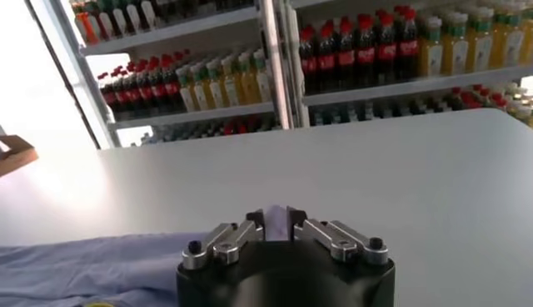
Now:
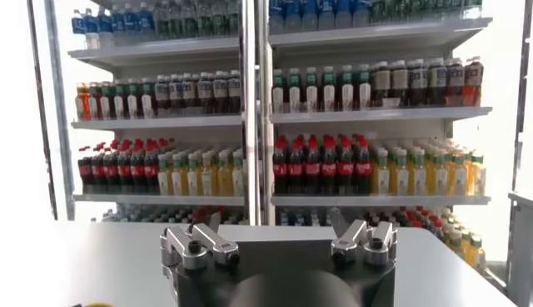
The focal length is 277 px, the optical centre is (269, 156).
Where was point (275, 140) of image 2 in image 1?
[300, 31]
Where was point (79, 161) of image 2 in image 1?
[101, 90]
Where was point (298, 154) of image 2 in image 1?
[328, 43]
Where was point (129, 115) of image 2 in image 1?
[134, 30]
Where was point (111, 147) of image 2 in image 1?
[127, 70]
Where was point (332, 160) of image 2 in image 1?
[370, 44]
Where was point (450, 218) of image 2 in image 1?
[517, 94]
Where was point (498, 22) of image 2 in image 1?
out of view
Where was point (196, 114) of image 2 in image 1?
[204, 14]
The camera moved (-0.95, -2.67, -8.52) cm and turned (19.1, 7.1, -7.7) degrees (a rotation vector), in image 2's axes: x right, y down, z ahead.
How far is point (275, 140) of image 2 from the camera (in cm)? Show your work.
Match in image 1: (300, 31)
Lens distortion: small
Corrected for the turn = (300, 31) rotated by (-19.1, -7.1, 7.7) degrees = (273, 134)
Parallax in y = 134 - 140 = -6 px, too small to triangulate
Depth by eye ≈ 149.7 cm
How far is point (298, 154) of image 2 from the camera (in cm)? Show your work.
Match in image 1: (328, 43)
Lens distortion: small
Corrected for the turn = (328, 43) rotated by (-19.1, -7.1, 7.7) degrees = (297, 148)
Parallax in y = 148 - 154 = -6 px, too small to triangulate
Depth by eye ≈ 119.7 cm
